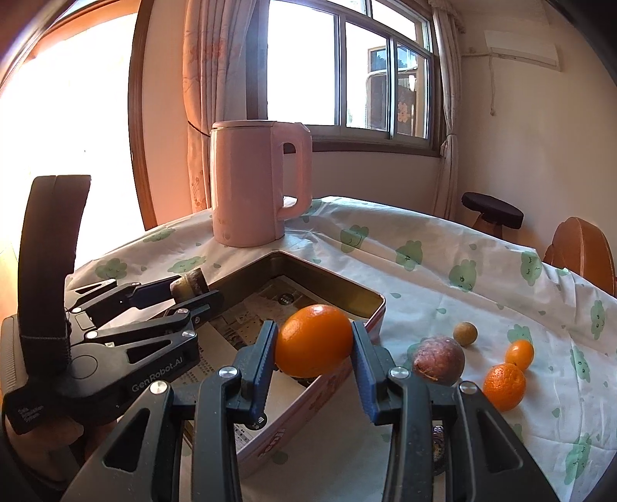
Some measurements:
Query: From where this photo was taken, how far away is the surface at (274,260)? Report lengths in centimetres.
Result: 28.9
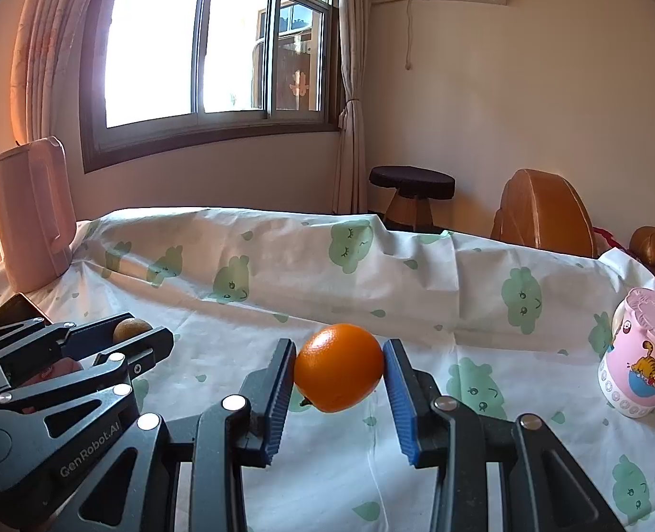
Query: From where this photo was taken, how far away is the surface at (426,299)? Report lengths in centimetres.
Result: 24.1
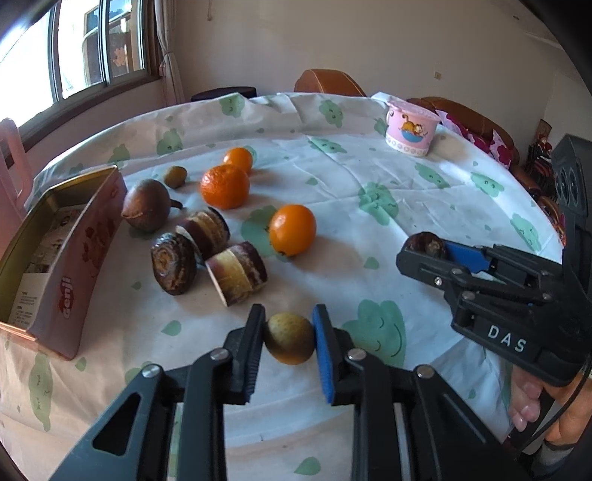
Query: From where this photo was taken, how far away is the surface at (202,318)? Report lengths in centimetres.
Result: 13.1
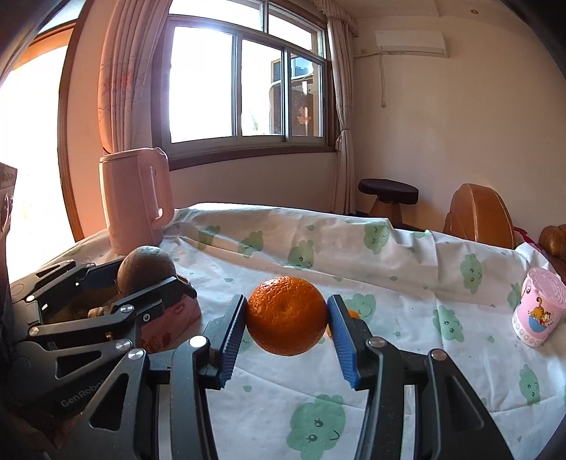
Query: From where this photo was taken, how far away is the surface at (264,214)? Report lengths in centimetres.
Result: 40.1
